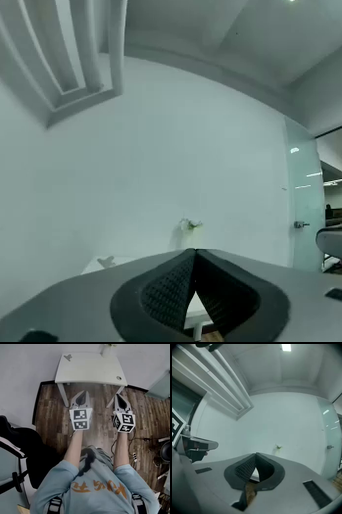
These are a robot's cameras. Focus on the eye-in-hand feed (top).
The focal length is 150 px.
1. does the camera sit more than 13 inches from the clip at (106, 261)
Yes
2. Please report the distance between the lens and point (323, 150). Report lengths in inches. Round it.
It's about 70 inches away.
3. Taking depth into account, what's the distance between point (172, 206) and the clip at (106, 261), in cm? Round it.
That's roughly 58 centimetres.
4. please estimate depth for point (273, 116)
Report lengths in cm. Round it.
Somewhere near 159 centimetres.
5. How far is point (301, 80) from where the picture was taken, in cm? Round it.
Estimated at 190 centimetres.
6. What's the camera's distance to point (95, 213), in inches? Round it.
Close to 38 inches.
